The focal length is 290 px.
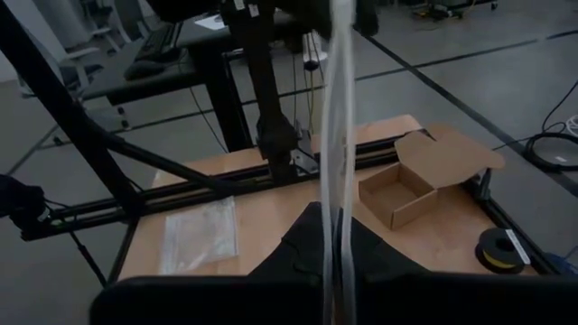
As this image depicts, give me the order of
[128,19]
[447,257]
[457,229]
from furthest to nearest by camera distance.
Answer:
[128,19] → [457,229] → [447,257]

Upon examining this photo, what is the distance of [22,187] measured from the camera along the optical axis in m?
0.651

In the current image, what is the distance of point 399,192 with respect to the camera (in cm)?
61.6

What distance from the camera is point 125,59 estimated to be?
1066mm

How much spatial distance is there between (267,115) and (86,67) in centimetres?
258.5

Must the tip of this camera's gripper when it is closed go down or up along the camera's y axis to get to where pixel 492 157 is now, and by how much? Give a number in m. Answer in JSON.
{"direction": "up", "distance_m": 0.031}

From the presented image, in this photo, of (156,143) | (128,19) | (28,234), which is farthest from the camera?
(128,19)

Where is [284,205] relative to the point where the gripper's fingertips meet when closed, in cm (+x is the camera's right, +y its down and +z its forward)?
(-2.7, 7.3, 53.6)

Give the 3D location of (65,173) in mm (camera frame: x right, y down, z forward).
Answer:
(-1700, 75, 2180)

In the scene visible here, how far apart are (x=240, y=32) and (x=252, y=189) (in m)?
0.351

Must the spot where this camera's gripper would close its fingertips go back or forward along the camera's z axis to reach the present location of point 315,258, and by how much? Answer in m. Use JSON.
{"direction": "back", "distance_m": 0.045}

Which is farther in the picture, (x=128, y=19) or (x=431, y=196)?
(x=128, y=19)

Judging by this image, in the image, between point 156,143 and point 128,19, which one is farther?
point 128,19

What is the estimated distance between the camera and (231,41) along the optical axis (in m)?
0.843

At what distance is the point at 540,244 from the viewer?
3.881 ft

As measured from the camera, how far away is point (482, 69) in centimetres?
237.7

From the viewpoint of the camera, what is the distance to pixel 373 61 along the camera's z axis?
2.846 metres

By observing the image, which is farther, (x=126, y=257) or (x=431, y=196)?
(x=126, y=257)

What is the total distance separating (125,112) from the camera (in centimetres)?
287.6

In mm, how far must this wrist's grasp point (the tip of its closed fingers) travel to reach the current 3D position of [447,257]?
480

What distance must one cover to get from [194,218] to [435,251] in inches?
19.36

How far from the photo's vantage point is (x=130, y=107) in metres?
2.959

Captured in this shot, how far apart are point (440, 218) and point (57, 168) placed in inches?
106.72

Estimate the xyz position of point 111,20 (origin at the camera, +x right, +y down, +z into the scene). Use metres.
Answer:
(-2.269, -1.808, 3.651)

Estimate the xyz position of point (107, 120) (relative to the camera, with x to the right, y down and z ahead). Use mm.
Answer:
(-1711, -402, 2695)

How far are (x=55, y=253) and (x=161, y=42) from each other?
134.3cm

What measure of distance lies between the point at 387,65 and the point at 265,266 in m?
2.962
